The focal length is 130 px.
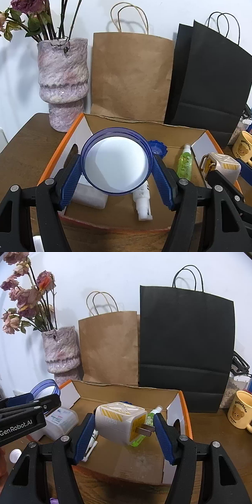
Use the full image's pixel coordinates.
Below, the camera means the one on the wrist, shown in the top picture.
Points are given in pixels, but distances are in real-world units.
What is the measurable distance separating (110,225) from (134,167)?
12.4cm

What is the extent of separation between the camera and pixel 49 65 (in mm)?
205

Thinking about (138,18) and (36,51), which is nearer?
(138,18)

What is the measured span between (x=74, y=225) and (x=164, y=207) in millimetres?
156

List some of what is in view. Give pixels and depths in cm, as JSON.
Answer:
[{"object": "box", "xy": [84, 126], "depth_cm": 27.8}, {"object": "white tube", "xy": [143, 201], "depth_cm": 17.7}, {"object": "blue cap", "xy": [157, 145], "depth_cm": 29.8}, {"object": "green bottle", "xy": [184, 163], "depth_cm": 24.8}, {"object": "worktop", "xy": [19, 157], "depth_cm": 21.8}, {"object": "blue-rimmed lid", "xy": [116, 163], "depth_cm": 12.0}]

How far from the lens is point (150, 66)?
0.275m

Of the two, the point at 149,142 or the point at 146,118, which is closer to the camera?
the point at 149,142

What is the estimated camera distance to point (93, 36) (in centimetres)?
25.4

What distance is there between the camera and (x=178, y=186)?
74 mm

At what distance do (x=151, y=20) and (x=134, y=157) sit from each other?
0.343 metres

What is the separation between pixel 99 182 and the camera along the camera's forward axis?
0.110 meters

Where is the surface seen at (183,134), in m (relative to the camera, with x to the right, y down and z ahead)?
(0.145, 0.022, 0.305)

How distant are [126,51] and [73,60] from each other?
0.399 ft

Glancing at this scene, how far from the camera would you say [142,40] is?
0.807ft

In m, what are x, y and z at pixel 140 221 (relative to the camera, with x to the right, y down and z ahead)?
(0.027, 0.155, 0.166)

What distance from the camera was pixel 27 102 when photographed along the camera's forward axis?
381 mm

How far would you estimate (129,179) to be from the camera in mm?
113

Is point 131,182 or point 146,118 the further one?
point 146,118
